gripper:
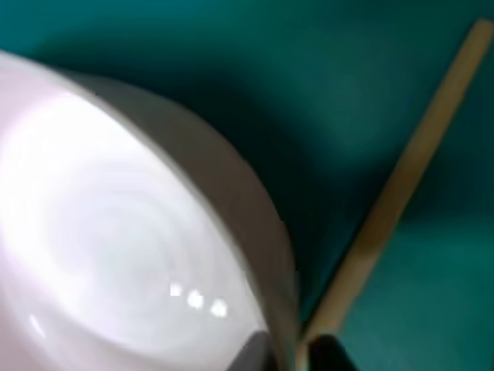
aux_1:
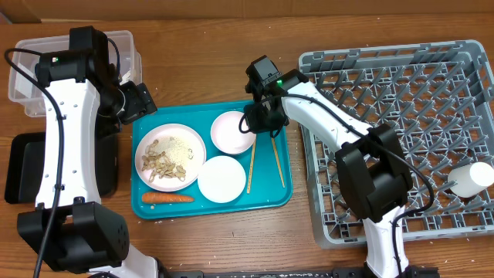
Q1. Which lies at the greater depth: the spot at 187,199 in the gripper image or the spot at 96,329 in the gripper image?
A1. The spot at 96,329 in the gripper image.

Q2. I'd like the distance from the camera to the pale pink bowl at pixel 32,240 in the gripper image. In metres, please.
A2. 0.143 m.

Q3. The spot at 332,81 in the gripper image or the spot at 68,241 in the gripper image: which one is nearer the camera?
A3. The spot at 332,81 in the gripper image.

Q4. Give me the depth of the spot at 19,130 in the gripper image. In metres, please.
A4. 0.132 m.

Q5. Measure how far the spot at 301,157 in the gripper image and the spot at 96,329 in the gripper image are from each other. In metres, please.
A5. 0.077 m.

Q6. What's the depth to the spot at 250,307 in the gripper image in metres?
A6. 0.128 m.

